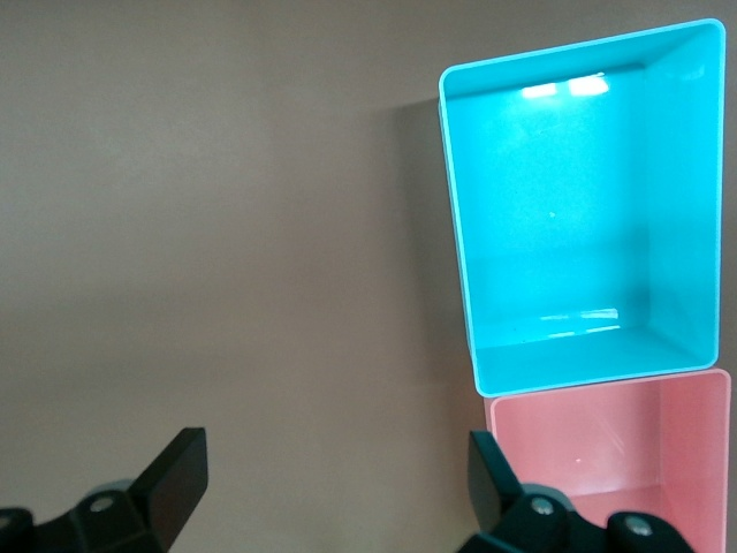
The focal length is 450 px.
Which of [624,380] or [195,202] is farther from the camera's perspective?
[195,202]

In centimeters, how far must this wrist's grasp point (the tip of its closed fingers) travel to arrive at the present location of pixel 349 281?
37.7

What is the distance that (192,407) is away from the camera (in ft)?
1.913

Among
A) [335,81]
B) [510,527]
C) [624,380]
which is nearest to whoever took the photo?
[510,527]

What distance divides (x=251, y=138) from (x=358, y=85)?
0.133 meters

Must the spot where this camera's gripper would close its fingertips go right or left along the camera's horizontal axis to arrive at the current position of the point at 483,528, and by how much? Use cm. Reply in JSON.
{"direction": "right", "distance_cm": 4.3}

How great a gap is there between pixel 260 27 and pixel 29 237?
37.5 cm

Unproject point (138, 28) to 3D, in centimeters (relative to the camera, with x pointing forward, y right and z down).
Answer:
(47.8, -25.2, -27.1)

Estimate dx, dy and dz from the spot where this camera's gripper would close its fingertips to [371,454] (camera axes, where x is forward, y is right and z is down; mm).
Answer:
(428, 11, 175)

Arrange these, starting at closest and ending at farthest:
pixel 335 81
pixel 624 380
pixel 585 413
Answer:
pixel 624 380
pixel 335 81
pixel 585 413

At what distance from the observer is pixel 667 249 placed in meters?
0.484

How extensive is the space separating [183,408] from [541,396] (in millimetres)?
464

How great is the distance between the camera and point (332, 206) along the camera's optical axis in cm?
51.6

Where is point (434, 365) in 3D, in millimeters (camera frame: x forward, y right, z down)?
(559, 79, 110)

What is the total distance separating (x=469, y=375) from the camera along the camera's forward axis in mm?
560

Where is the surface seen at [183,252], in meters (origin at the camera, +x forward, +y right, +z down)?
(0.534, -0.226, -0.031)

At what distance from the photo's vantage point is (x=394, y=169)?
1.655ft

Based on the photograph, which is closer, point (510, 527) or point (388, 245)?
point (510, 527)

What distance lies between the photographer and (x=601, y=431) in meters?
0.572

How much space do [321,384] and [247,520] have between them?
24.0 cm

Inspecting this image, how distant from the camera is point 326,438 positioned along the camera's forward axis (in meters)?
0.588

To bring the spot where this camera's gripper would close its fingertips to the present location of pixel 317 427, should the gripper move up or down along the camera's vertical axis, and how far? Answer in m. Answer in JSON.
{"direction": "down", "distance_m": 0.137}

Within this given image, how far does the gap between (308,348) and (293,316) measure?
46 mm

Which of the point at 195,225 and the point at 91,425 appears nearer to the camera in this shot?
the point at 195,225

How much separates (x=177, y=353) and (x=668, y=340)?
0.588 metres

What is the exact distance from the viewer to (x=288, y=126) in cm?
49.7

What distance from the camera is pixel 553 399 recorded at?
1.847ft
